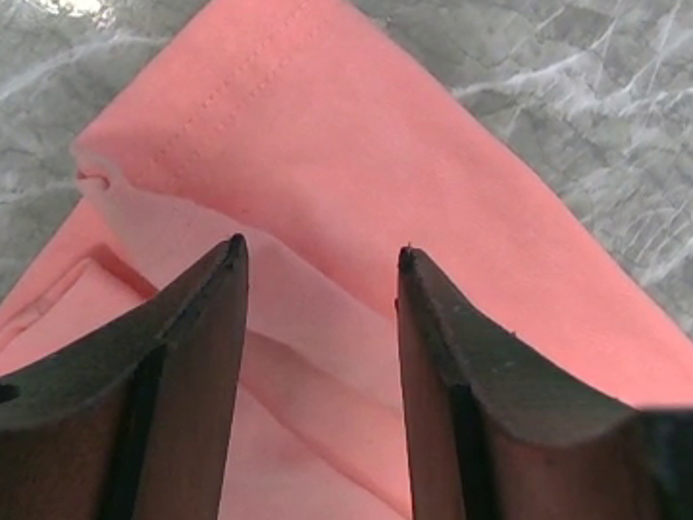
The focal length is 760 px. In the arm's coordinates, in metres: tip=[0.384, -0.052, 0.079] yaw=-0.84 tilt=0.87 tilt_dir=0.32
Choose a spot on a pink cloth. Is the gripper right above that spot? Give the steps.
Pink cloth: pixel (283, 128)
Going straight down, the gripper lands at: (234, 214)
Error right in the image ≈ 0.013 m
Error up in the image ≈ 0.023 m
Image right, in the arm's axes = (cos(yaw), sin(yaw)) = (cos(-0.84), sin(-0.84)) = (0.667, -0.745)
Image up, in the arm's axes = (-sin(yaw), cos(yaw)) = (0.745, 0.667)
Move = error right × image right + error up × image up = 0.013 × (0.667, -0.745) + 0.023 × (0.745, 0.667) = (0.026, 0.006) m
Goal = tip + move = (0.384, -0.052) + (0.026, 0.006) = (0.410, -0.046) m
Length of the move = √(0.026² + 0.006²) = 0.027 m
Lined up (within 0.02 m)? 0.027 ≥ 0.02, so no
